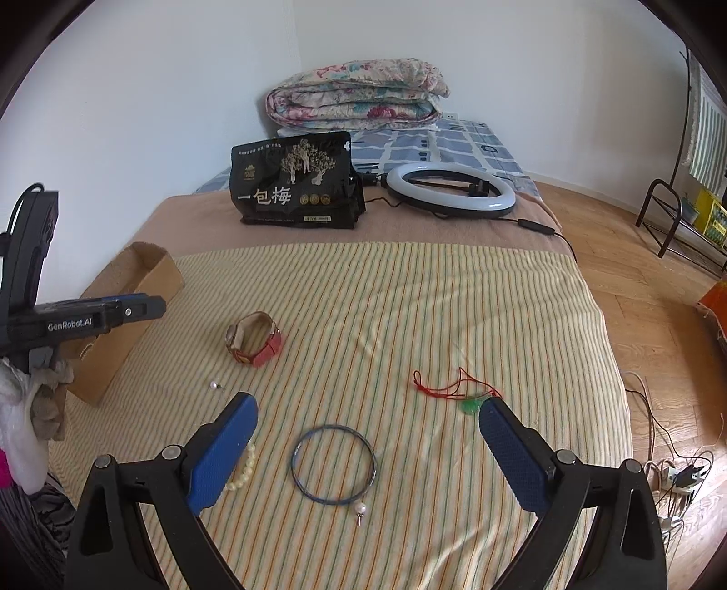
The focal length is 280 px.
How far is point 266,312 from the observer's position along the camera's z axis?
1.039ft

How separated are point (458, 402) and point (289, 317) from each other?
199mm

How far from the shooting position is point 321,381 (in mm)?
255

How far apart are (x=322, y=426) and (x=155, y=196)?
804 millimetres

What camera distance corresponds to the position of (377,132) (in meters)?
0.923

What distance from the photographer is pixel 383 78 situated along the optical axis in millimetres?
760

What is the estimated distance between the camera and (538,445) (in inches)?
2.68

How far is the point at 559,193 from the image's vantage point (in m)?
1.225

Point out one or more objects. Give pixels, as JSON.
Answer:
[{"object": "blue bangle", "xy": [334, 463]}]

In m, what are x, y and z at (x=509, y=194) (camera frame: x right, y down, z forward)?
(0.264, -0.221, 0.431)

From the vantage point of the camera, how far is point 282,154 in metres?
0.380

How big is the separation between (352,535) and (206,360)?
0.235 metres

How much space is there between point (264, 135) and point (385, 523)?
1.370m

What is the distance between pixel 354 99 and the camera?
871 millimetres

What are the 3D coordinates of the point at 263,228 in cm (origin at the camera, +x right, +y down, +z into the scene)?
(-17.7, -15.1, 45.2)

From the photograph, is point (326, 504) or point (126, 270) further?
point (126, 270)

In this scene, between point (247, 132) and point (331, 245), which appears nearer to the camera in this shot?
point (331, 245)

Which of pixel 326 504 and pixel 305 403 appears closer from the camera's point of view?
pixel 326 504
